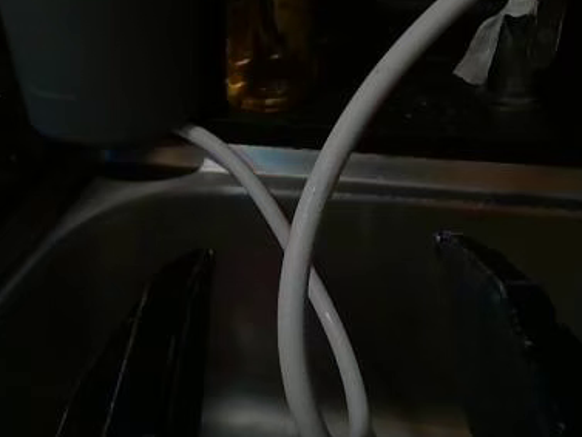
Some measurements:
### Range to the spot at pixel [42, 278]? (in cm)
Seen from the camera, the spot at pixel [42, 278] lies at a depth of 31.6 cm.

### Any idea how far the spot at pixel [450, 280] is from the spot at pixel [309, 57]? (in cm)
From the spot at pixel [450, 280] to the spot at pixel [309, 57] it is 29.9 cm.

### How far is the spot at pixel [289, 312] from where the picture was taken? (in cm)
The estimated depth of the spot at pixel [289, 312] from the camera is 22.6 cm.

